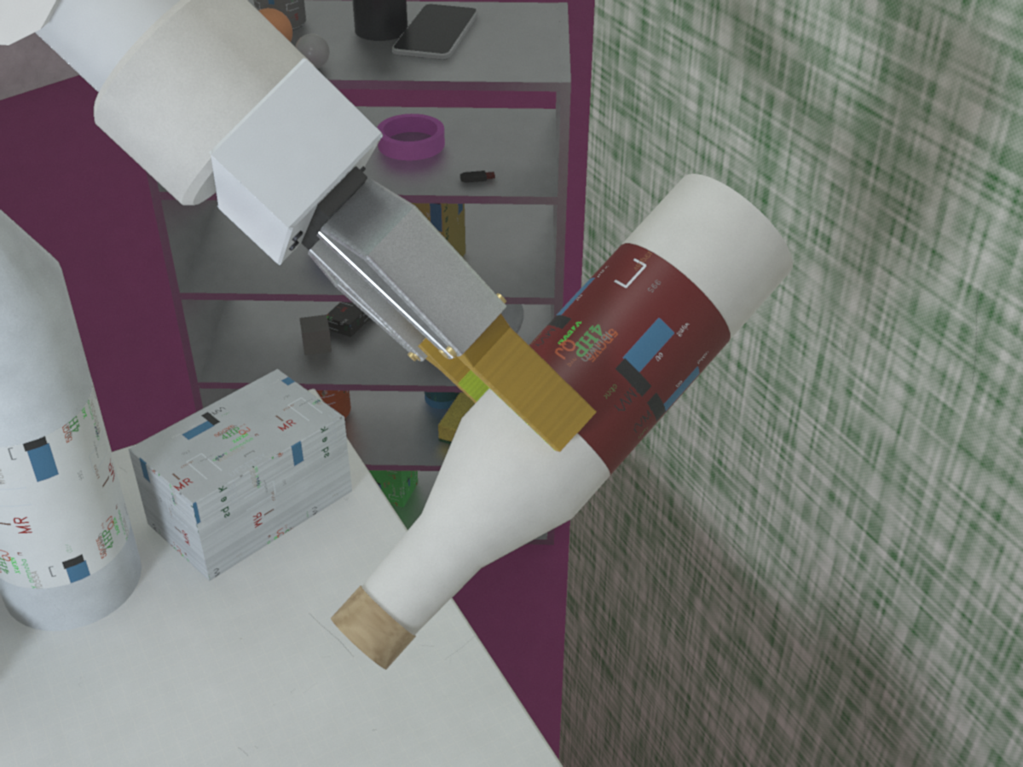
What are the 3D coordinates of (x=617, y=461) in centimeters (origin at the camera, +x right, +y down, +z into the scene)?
(4.2, 3.1, 48.1)

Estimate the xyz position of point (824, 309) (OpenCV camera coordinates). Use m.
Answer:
(0.198, -0.046, 0.763)

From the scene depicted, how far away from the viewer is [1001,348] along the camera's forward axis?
2.099 feet

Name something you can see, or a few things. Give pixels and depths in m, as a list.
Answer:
- box (242, 472): 0.777 m

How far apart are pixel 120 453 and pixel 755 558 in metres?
0.48

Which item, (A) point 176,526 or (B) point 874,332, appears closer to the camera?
(B) point 874,332

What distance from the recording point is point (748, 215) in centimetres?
47.9

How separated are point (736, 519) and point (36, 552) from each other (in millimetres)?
506

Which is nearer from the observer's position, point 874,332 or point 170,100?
point 170,100

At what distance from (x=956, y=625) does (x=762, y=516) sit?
18.9cm

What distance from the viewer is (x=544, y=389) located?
0.45 m

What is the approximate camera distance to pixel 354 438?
1941 mm

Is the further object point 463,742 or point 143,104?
point 463,742

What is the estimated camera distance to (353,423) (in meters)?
1.97

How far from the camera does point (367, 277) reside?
17.30 inches

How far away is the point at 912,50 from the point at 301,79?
36.8 centimetres

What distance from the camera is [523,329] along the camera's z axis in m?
1.90

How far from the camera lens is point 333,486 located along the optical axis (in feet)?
2.78
